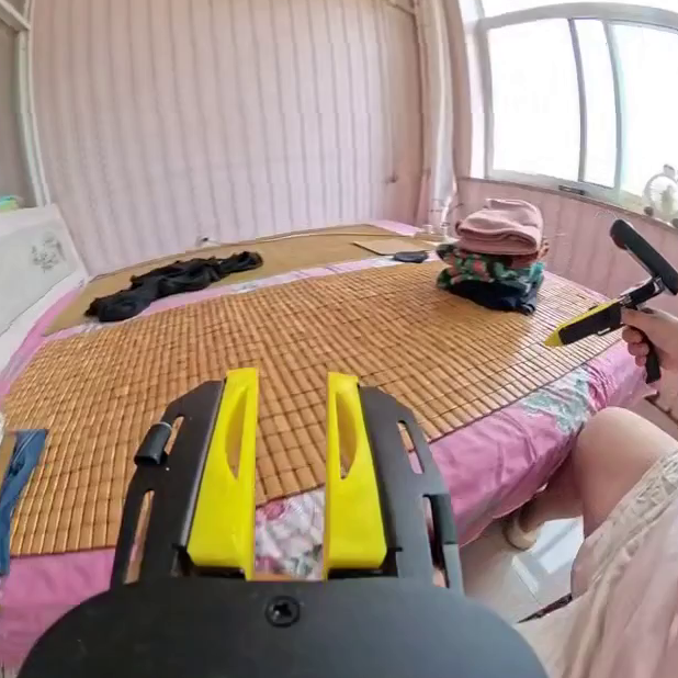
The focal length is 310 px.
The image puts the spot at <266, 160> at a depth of 1862 mm.
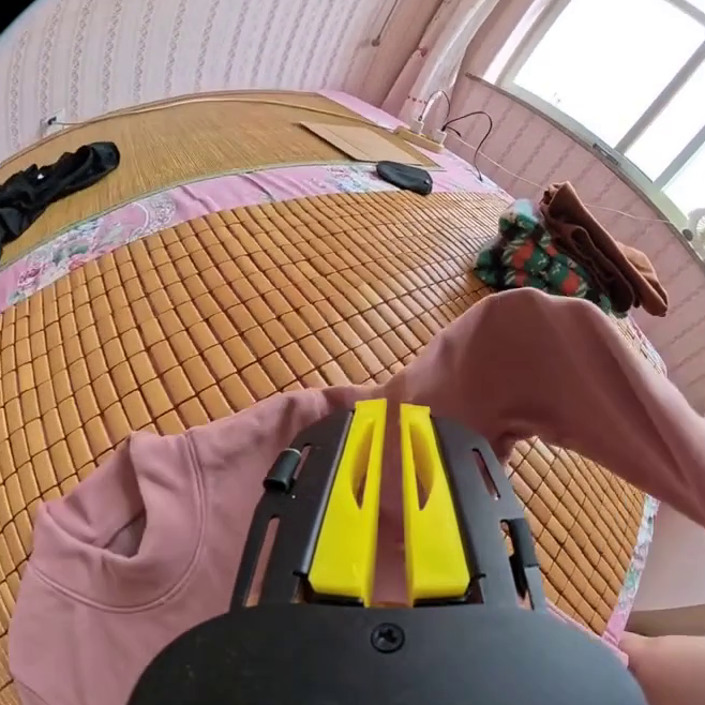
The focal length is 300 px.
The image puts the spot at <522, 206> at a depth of 455 mm.
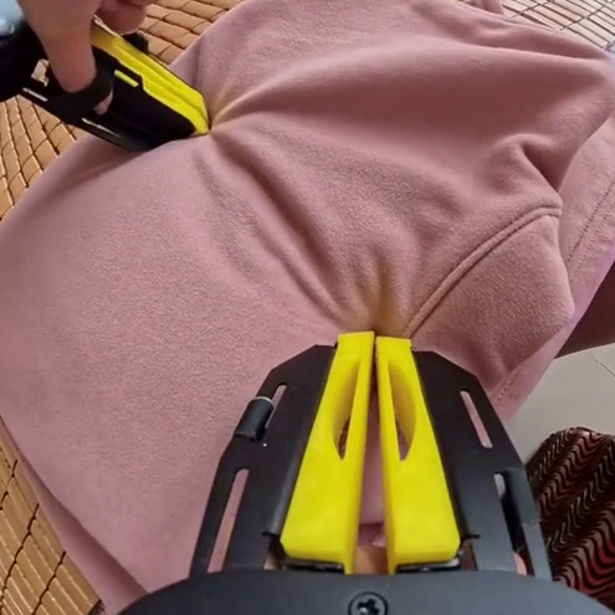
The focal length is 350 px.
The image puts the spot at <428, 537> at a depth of 56 mm.
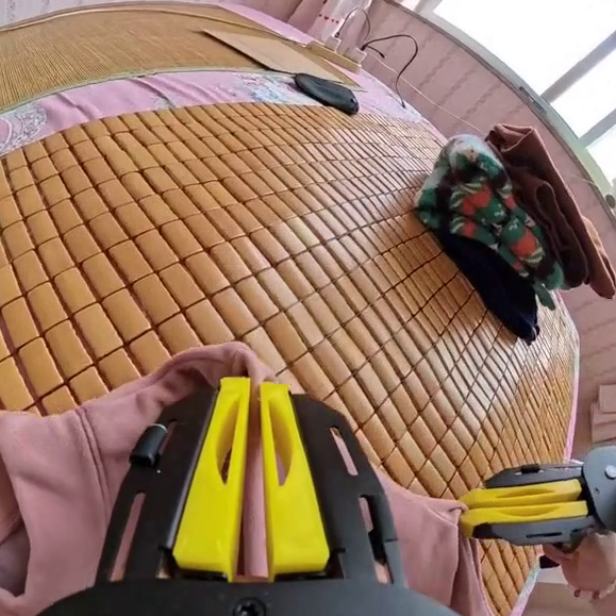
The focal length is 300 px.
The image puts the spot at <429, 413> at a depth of 288 mm.
